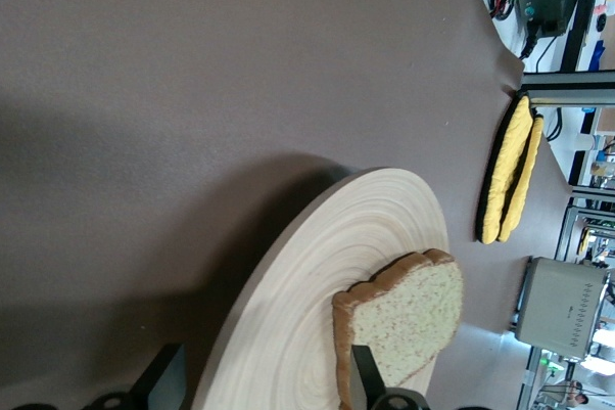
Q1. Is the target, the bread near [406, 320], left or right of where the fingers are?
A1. right

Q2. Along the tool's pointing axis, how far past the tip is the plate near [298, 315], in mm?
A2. 92

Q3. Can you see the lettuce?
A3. Nope

